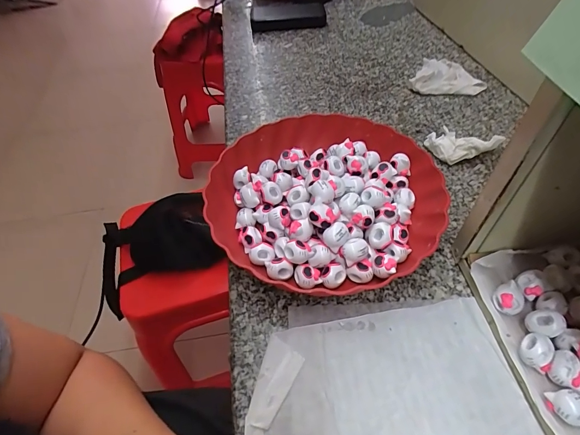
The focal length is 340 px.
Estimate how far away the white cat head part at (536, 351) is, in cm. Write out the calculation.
Opposite edges: (543, 334), (531, 367)
Real span: about 2.6 cm
Apparent span = sqrt((543 - 531)^2 + (367 - 334)^2) = 35 px
Distance = focal length * real span / apparent span = 340 * 2.6 / 35 = 25.3 cm
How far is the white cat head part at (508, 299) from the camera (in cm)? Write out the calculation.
Opposite edges: (501, 284), (515, 314)
Real span: about 2.8 cm
Apparent span = sqrt((515 - 501)^2 + (314 - 284)^2) = 33 px
Distance = focal length * real span / apparent span = 340 * 2.8 / 33 = 28.8 cm
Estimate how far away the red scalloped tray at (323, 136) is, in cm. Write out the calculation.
Opposite edges: (204, 202), (450, 202)
Real span: about 27.3 cm
Apparent span = 450 - 204 = 246 px
Distance = focal length * real span / apparent span = 340 * 27.3 / 246 = 37.7 cm
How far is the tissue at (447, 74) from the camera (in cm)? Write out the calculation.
Opposite edges: (408, 81), (487, 84)
Real span: about 12.6 cm
Apparent span = sqrt((487 - 408)^2 + (84 - 81)^2) = 79 px
Distance = focal length * real span / apparent span = 340 * 12.6 / 79 = 54.2 cm
